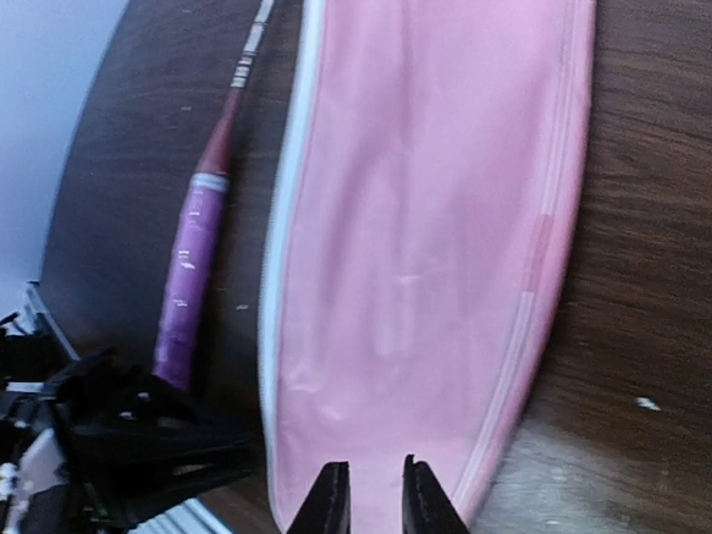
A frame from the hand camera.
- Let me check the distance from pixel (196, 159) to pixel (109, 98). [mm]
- 290 millimeters
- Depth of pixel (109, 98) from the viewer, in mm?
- 454 millimeters
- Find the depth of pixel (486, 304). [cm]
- 16.0 centimeters
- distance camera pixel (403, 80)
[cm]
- 18.0 centimeters
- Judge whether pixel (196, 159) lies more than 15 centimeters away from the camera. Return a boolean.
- true
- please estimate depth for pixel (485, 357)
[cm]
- 15.7 centimeters
